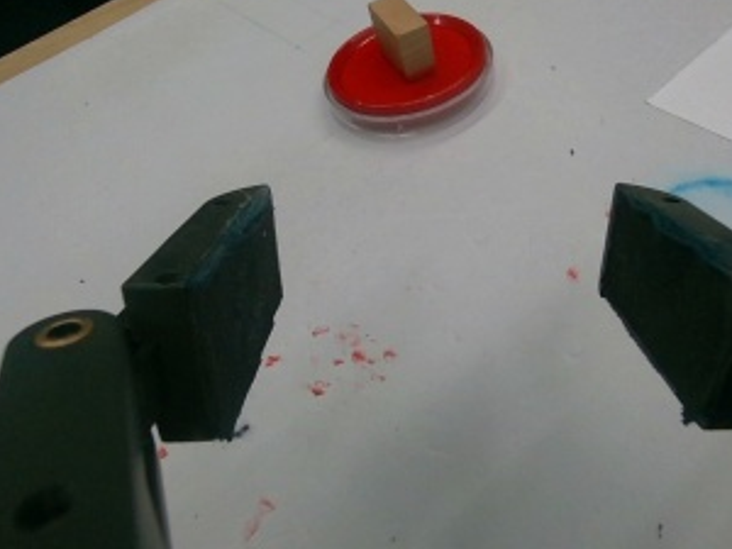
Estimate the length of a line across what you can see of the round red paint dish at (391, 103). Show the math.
True span ≈ 7.8 cm
Opposite edges: (325, 94), (492, 56)
Span in pixels = √((492 − 325)² + (94 − 56)²) = 171 px
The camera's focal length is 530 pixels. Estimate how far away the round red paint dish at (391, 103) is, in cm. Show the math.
Distance = focal length × true span / span in pixels = 530 × 7.8 / 171 = 24.2 cm
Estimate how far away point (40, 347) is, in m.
0.07
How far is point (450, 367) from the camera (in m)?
0.17
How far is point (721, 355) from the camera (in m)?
0.08
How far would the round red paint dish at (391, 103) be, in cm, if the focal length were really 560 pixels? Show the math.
Distance = focal length × true span / span in pixels = 560 × 7.8 / 171 = 25.5 cm
